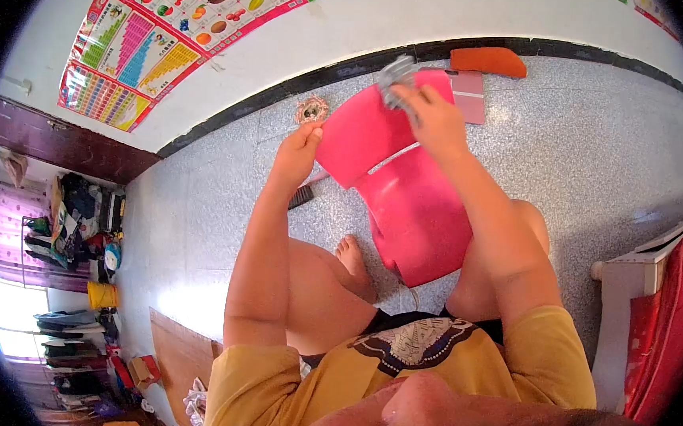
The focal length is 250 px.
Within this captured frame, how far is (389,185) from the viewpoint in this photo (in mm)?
576

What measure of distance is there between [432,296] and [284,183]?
2.021 feet

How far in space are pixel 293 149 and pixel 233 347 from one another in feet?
1.00

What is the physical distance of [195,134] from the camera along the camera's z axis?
3.878 ft

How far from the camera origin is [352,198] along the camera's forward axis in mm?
865

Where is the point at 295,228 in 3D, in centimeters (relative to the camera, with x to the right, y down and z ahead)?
(-17.4, 5.8, 92.5)

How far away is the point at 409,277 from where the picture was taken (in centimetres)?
53.8

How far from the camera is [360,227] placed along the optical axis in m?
0.84

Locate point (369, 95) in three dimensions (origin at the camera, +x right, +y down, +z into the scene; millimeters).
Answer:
(47, -203, 383)

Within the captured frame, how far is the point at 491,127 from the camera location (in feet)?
2.33

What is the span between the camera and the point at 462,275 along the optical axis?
444 millimetres

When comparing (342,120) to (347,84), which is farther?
(347,84)

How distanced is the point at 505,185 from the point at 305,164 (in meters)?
0.67

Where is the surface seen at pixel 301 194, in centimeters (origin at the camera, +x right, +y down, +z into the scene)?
(-15.4, -7.1, 92.6)

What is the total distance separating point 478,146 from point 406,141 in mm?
408

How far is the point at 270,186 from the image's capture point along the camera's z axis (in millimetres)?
352

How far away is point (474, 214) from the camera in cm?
34.6

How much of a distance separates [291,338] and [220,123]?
1.17m

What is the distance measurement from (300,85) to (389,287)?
2.923 ft
